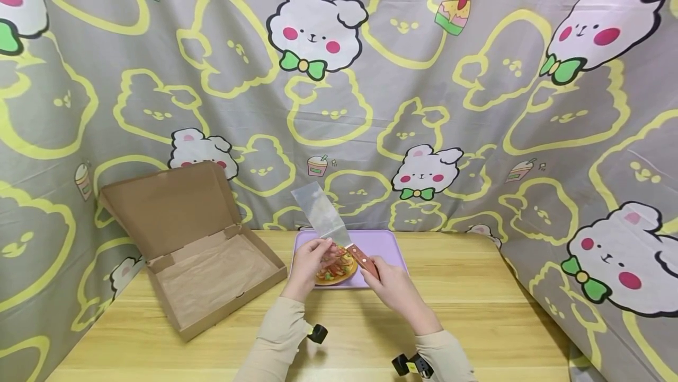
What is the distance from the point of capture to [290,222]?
0.761 metres

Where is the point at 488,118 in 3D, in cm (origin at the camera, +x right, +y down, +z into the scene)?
(37.5, -20.2, 61.7)

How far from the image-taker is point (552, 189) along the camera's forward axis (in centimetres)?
55.2

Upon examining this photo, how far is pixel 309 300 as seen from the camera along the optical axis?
1.879 ft

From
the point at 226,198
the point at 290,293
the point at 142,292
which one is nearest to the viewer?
the point at 290,293

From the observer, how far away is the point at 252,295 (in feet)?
1.822

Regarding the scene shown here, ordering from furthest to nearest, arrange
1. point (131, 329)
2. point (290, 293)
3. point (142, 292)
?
point (142, 292) > point (131, 329) > point (290, 293)

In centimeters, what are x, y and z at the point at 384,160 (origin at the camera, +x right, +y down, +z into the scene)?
(12.3, -9.4, 66.3)

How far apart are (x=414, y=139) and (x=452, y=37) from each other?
0.824ft

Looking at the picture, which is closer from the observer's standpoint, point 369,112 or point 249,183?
point 369,112

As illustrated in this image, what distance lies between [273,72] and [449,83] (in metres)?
0.403

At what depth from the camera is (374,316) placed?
543mm

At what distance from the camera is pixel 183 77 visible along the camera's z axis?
1.744ft

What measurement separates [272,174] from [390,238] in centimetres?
40.8

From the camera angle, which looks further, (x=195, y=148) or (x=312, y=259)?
(x=195, y=148)

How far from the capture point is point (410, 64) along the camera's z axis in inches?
20.97

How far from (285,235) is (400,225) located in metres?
0.365

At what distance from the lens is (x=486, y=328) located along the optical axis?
1.725 feet

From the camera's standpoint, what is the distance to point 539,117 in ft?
1.604

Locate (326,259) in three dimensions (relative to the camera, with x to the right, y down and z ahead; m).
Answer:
(-0.028, 0.165, 0.542)

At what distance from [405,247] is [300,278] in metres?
0.397

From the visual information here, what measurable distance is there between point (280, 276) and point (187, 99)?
50.5 cm

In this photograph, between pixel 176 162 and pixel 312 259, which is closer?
pixel 312 259
